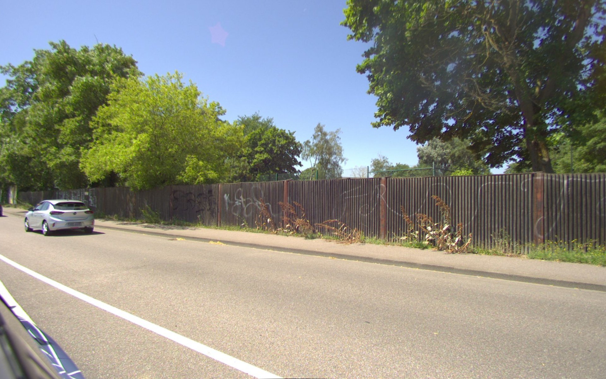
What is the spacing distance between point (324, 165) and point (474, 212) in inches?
2781

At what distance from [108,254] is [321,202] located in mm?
6788

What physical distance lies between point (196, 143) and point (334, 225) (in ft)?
29.6

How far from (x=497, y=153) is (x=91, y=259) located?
20.9 metres

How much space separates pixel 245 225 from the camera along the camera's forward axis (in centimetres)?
1347

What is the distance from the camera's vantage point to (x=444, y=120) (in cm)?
1561

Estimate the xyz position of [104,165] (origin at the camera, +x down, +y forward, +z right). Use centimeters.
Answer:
(-119, 1667, -1024)

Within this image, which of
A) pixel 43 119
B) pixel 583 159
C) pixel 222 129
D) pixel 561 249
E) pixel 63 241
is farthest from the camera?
pixel 583 159

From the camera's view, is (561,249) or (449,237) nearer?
(561,249)

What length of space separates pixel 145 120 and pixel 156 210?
4.98 m

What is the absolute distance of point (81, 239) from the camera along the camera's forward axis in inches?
468

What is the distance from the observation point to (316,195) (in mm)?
11530

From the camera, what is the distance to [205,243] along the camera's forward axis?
11.3 meters

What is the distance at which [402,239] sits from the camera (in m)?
9.55

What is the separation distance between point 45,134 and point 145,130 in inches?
440

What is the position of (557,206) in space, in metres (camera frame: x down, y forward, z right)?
(0.42, 7.55, 6.22)

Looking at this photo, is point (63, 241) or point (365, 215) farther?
point (63, 241)

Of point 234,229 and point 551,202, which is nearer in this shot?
point 551,202

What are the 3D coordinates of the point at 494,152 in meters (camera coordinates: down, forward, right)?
(-2.17, 19.50, 12.14)

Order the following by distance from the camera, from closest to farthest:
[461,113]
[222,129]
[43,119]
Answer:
[461,113], [222,129], [43,119]

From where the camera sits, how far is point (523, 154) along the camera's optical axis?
1875 centimetres

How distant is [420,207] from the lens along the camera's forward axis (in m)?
9.44

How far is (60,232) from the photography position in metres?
11.9
